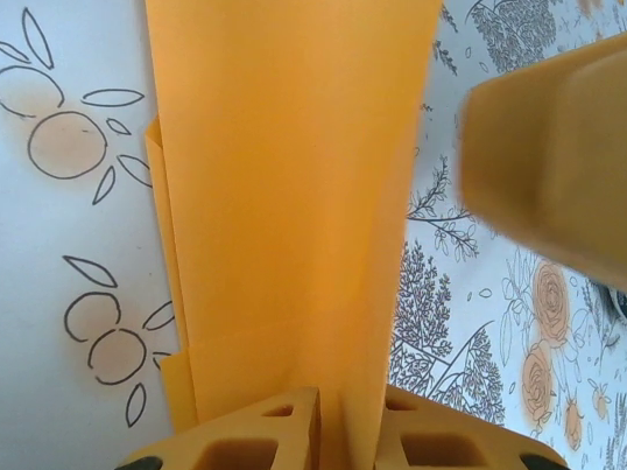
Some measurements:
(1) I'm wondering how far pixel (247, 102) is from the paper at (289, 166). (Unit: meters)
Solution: 0.016 meters
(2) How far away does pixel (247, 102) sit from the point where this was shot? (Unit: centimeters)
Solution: 9.9 centimeters
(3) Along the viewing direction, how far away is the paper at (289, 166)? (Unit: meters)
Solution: 0.102 meters
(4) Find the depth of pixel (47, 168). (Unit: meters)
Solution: 0.077 meters
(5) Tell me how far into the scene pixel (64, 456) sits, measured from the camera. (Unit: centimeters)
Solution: 7.2 centimeters
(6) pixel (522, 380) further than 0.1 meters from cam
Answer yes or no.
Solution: Yes
